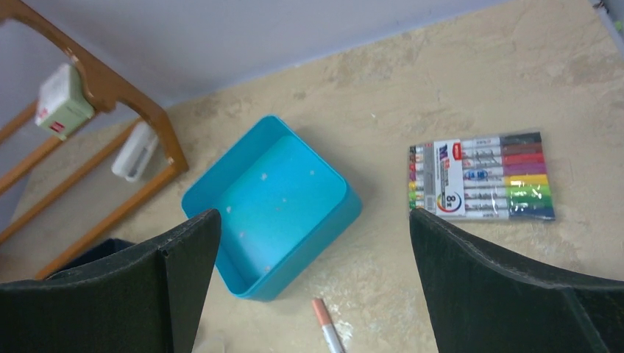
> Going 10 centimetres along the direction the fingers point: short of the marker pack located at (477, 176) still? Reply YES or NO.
YES
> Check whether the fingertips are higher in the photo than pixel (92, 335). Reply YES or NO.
YES
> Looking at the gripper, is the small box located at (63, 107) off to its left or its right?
left
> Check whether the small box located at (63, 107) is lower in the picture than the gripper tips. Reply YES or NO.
NO
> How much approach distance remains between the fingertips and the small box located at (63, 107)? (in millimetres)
240 millimetres
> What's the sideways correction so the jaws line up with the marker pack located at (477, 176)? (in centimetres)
right: 17.8 centimetres
